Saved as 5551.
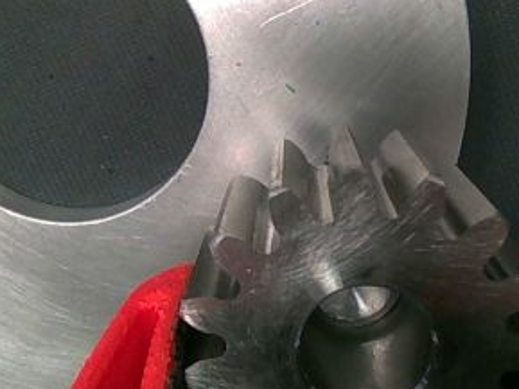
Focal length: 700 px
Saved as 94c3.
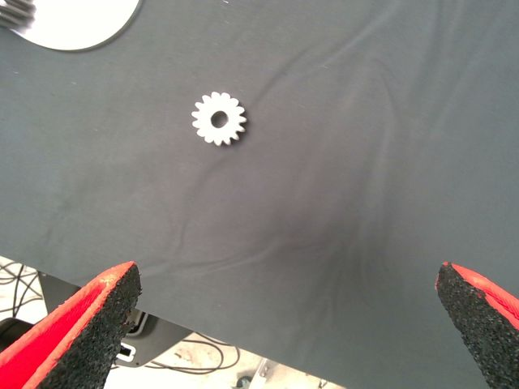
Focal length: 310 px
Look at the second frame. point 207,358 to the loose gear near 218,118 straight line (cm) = 142
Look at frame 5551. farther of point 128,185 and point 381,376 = point 128,185
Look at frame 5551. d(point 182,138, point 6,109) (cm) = 3
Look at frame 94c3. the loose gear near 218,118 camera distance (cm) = 26
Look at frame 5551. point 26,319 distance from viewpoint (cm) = 13
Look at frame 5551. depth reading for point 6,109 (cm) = 12
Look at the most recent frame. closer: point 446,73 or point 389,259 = point 446,73
